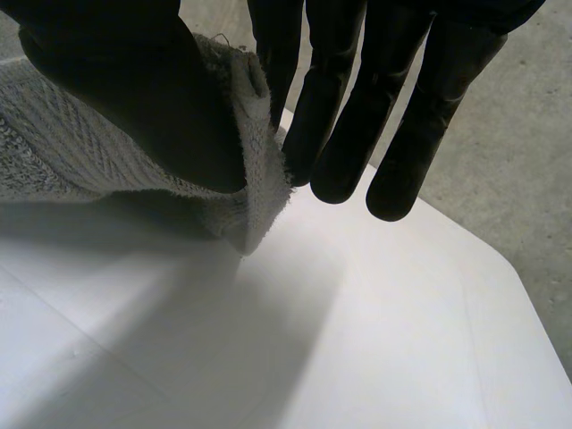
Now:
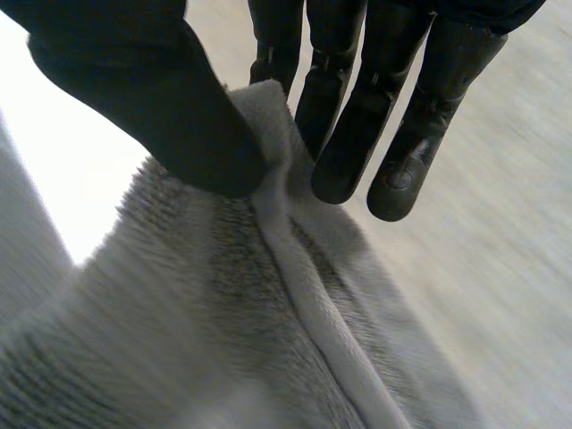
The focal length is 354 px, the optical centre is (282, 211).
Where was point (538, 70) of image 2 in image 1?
out of view
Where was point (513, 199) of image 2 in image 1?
out of view
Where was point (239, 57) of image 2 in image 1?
out of view
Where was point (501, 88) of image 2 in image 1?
out of view
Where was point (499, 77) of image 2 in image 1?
out of view
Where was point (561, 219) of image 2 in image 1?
out of view
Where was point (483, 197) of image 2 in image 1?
out of view
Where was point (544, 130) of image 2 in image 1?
out of view
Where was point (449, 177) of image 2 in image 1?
out of view
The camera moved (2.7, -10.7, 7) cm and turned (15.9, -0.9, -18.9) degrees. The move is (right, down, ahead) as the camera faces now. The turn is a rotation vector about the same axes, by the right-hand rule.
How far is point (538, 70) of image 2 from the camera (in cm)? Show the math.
Match in image 1: out of view, so can't triangulate
Estimated depth ≈ 46.8 cm
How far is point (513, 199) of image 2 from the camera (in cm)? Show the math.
Match in image 1: out of view, so can't triangulate
Estimated depth ≈ 47.5 cm
